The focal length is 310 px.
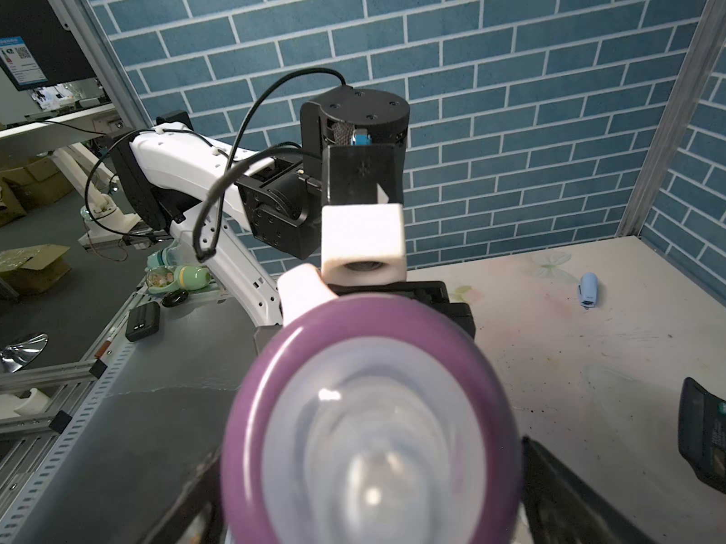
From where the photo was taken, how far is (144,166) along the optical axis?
36.6 centimetres

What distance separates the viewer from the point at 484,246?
768 mm

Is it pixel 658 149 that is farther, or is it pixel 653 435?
pixel 658 149

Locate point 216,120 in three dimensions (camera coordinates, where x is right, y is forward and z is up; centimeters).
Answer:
(-27.8, 59.2, 26.7)

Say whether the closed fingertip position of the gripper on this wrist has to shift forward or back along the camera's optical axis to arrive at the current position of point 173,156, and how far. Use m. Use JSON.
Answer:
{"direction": "forward", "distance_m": 0.242}

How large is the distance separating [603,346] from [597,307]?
9.1 centimetres

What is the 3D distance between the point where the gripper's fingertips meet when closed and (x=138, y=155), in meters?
0.41

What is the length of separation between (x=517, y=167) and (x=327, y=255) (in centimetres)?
67.0

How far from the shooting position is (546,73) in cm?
56.5

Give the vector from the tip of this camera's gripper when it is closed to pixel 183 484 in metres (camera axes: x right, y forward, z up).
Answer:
(-0.269, 0.354, -0.242)

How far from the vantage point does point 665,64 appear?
563mm

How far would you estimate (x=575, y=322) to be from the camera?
21.93 inches

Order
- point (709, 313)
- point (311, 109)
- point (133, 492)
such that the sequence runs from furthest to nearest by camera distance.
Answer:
1. point (709, 313)
2. point (133, 492)
3. point (311, 109)

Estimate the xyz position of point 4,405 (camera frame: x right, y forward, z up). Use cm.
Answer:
(-72.5, 61.6, -25.1)

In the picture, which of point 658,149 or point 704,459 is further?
point 658,149

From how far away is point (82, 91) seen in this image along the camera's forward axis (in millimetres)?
645

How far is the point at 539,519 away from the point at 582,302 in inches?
24.49

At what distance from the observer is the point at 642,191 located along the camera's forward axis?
2.228 feet

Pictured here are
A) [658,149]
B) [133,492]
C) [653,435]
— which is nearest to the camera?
[653,435]

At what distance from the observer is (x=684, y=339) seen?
0.50m

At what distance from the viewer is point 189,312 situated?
2.428ft

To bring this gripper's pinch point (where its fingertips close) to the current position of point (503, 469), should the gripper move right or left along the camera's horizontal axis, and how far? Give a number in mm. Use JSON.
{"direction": "right", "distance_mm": 32}

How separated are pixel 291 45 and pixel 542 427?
0.69 m

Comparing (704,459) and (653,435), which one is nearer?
(704,459)

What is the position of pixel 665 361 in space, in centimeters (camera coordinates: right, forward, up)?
(48.3, 47.8, -13.3)

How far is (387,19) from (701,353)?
0.71m

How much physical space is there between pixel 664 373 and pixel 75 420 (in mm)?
1012
